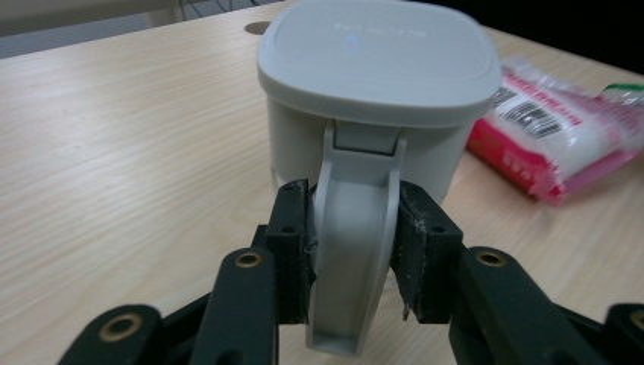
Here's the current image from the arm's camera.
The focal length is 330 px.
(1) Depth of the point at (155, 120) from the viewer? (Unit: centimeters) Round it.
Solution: 27
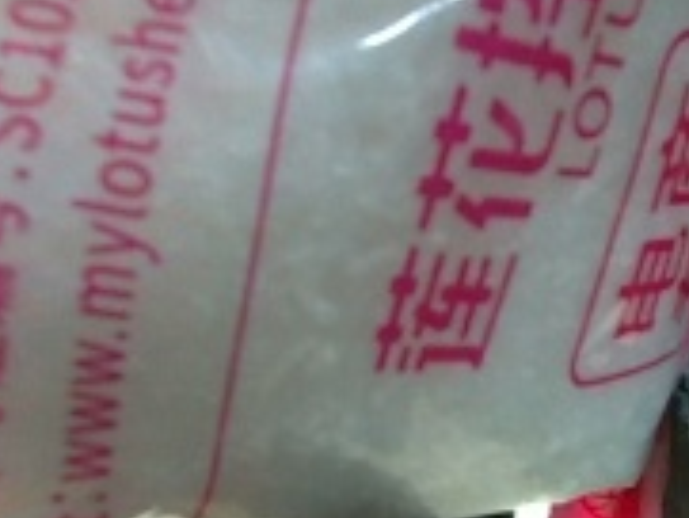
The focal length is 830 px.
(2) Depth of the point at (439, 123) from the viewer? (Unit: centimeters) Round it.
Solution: 5
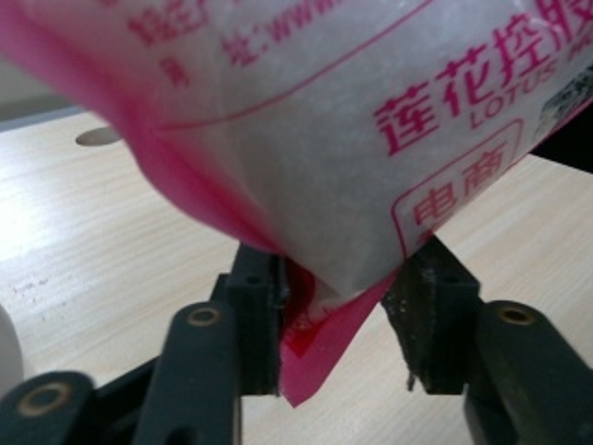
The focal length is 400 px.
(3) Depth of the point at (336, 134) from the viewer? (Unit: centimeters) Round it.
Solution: 7
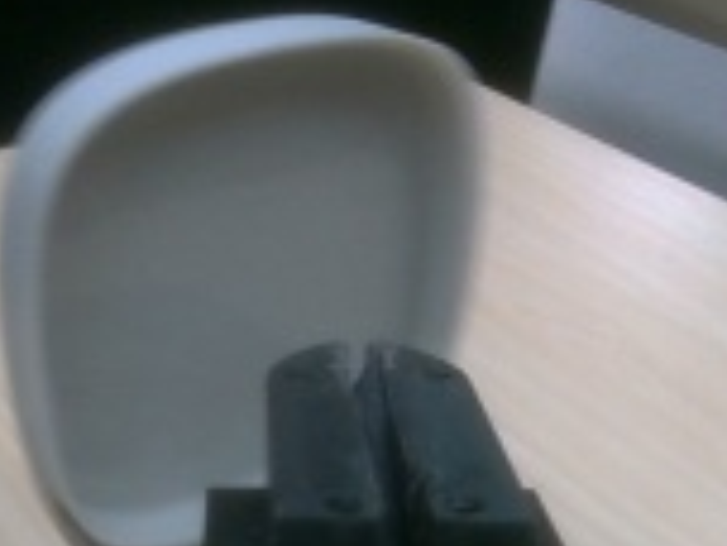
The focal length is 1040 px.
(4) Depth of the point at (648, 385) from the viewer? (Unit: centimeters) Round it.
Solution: 39
